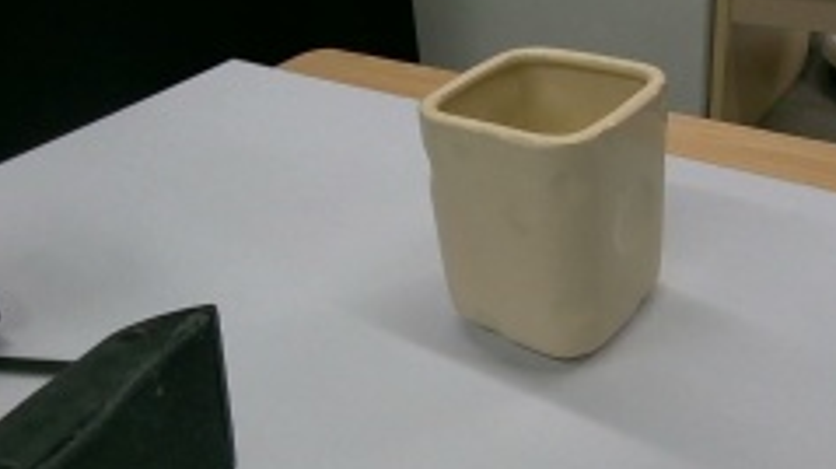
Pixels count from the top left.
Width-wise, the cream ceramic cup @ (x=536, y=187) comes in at 9 centimetres.
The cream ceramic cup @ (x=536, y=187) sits 27 centimetres from the camera.
